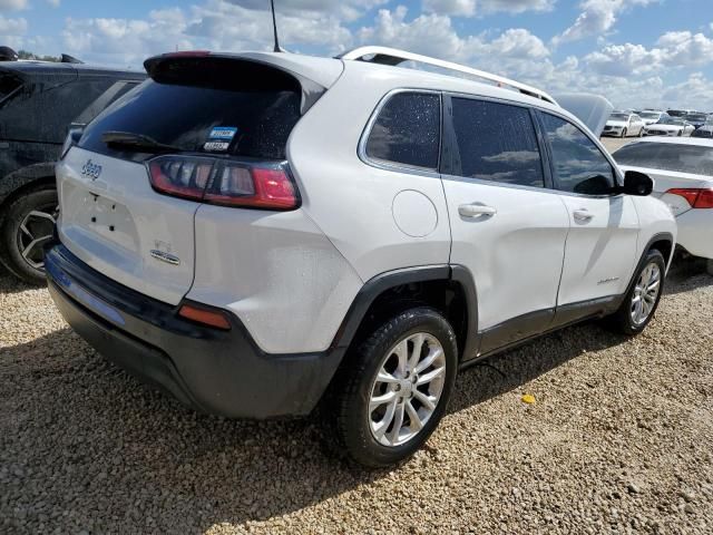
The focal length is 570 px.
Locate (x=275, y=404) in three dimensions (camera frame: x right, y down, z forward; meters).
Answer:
(-0.31, 0.52, 2.20)

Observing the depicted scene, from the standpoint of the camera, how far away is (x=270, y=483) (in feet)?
8.31

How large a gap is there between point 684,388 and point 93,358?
12.5 feet

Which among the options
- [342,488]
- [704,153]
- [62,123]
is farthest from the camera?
[704,153]

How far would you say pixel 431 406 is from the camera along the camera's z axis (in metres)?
2.74

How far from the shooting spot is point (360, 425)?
2422 millimetres

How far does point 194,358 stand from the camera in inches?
80.6

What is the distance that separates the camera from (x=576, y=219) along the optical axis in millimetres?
3402

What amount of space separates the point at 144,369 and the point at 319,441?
37.4 inches

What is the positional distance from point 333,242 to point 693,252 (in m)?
5.41

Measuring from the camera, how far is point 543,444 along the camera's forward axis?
304cm

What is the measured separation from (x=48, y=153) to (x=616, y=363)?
15.0 feet

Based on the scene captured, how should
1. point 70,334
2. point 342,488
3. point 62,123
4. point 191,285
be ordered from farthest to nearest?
1. point 62,123
2. point 70,334
3. point 342,488
4. point 191,285

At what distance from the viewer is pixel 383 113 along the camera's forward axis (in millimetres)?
2414

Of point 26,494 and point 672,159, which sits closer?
point 26,494

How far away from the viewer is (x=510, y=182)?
3.00 m

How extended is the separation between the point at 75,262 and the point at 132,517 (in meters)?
1.12

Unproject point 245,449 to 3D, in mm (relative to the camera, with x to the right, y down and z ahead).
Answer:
(-528, 868, 2729)

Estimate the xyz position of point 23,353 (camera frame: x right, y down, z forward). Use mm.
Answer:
(-2002, 520, 3447)

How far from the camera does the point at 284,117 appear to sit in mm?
2162

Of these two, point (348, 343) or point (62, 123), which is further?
point (62, 123)

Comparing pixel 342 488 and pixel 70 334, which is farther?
pixel 70 334

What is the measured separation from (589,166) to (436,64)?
53.8 inches
